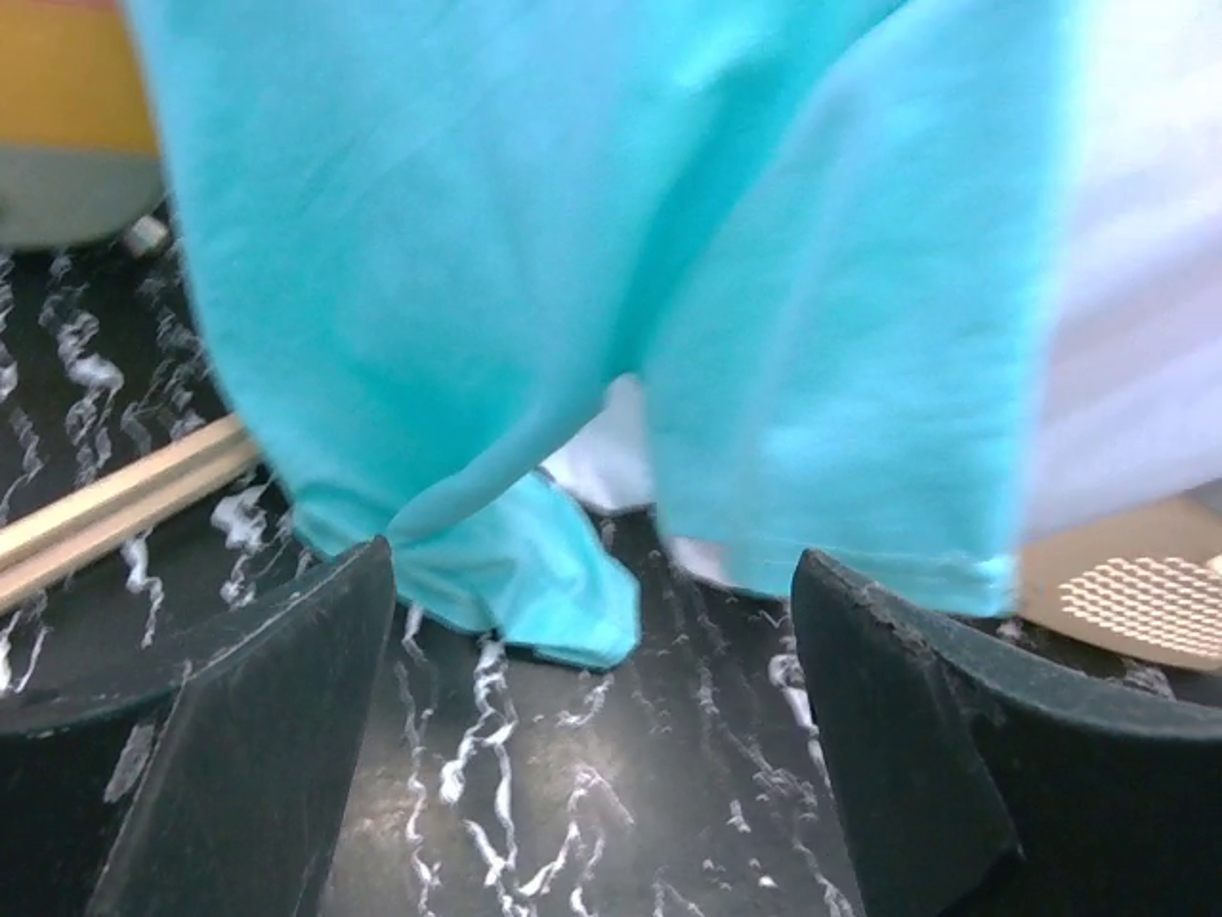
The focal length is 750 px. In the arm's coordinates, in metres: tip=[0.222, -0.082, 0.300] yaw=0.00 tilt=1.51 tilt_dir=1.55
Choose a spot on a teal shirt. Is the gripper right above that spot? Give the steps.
Teal shirt: at (573, 249)
Spot straight below the gripper: (426, 824)
Error right in the picture ≈ -0.005 m, after correcting for the viewing angle (in raw pixels, the point is right of the landing spot)
Error up in the picture ≈ 0.097 m
Picture right, in the arm's axes = (cos(yaw), sin(yaw)) = (cos(0.00), sin(0.00)) = (1.000, 0.000)
Picture up, in the arm's axes = (-sin(yaw), cos(yaw)) = (0.000, 1.000)
Move = error right · picture right + error up · picture up = -0.005 · (1.000, 0.000) + 0.097 · (0.000, 1.000) = (-0.005, 0.097) m
New position = tip + move = (0.222, -0.082) + (-0.005, 0.097) = (0.217, 0.015) m
Distance to move = √((-0.005)² + 0.097²) = 0.097 m
Lined up (within 0.02 m)? 0.097 ≥ 0.02, so no
